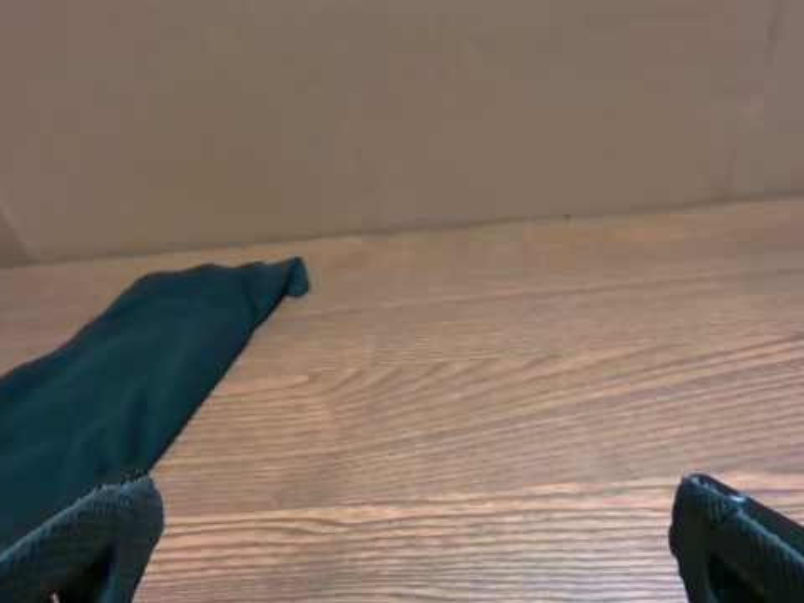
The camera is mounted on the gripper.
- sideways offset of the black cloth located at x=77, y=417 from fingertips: Left 0.22 meters.
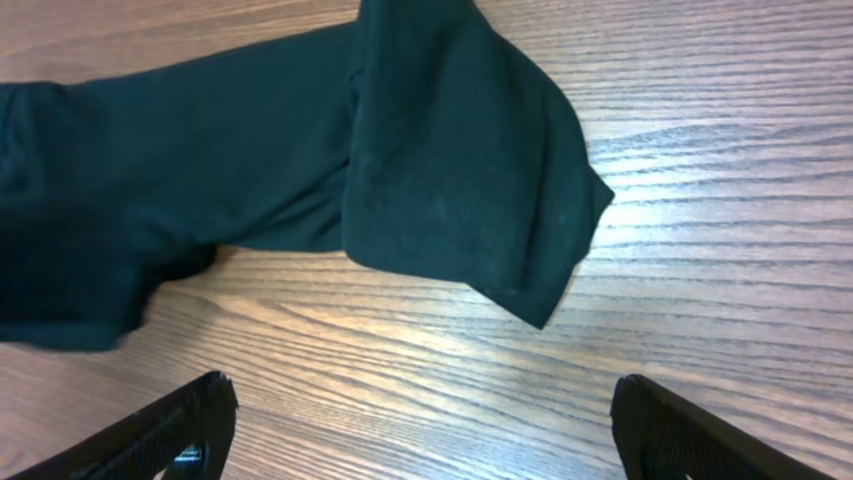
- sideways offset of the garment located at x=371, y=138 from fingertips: Left 0.03 meters.
